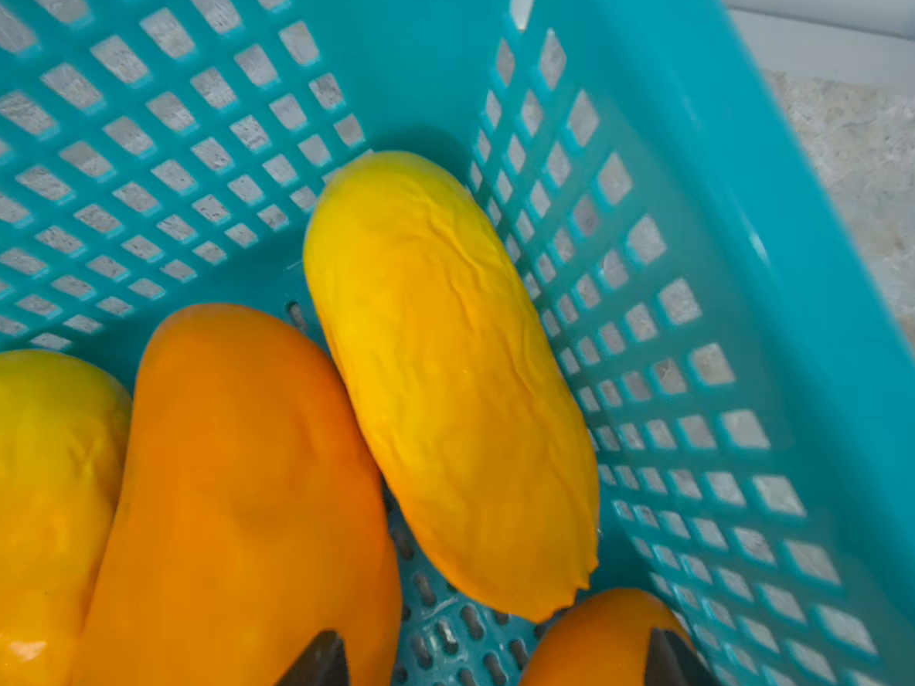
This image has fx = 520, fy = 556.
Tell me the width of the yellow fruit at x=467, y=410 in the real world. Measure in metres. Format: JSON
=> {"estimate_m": 0.049}
